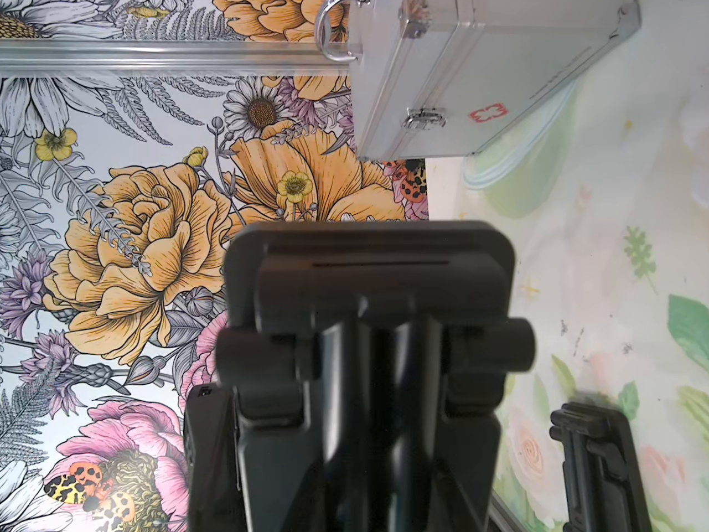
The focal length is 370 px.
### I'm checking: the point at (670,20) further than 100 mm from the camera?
yes

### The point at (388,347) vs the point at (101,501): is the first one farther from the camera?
no

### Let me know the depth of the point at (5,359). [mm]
695

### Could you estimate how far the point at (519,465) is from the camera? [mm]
436

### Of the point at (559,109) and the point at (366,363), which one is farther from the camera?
point at (559,109)

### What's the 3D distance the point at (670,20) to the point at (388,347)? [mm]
281

